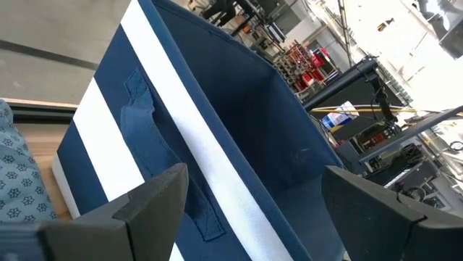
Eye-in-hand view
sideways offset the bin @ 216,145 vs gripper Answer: left 0.021 m
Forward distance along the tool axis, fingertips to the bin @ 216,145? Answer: 0.043 m
